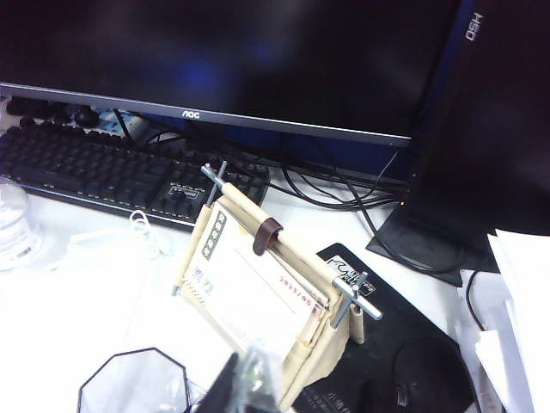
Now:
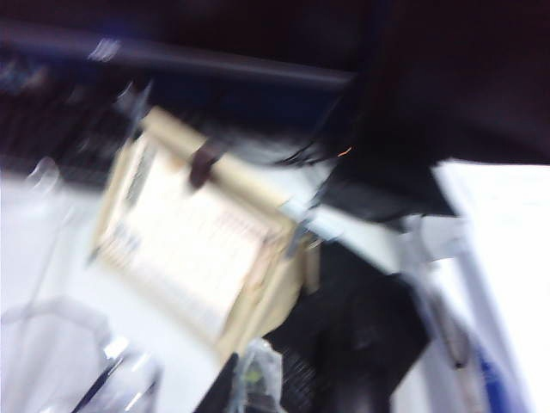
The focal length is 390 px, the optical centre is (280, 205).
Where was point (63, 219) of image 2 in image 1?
[152, 256]
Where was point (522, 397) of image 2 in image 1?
out of view
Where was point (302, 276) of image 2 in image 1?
[350, 332]
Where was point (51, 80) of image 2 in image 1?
[147, 124]
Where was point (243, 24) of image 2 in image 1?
[312, 92]
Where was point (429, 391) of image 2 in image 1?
out of view
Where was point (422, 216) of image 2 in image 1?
[477, 271]
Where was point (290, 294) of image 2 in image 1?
[338, 347]
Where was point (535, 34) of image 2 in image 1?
out of view
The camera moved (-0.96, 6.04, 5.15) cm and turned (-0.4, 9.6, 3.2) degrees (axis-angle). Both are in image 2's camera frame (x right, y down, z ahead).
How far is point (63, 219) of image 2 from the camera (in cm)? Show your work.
Match in image 1: (152, 256)
Lens distortion: small
Without the rotation = (152, 256) rotated by (0.4, -9.6, -3.2) degrees = (78, 266)
Parallax in y = 266 - 219 = 47 px
Pixels from centre = 266 - 205 = 61 px
Depth = (focal length * move down - pixels from centre * move ahead) / parallax = (390 * 6.04 - 61 * 5.15) / 47 = (2355.6 - 314.15) / 47 = 2041.45 / 47 = 43.4 cm
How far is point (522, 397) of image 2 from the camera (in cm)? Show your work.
Match in image 1: out of view, so can't triangulate
Depth by eye: about 26.3 cm
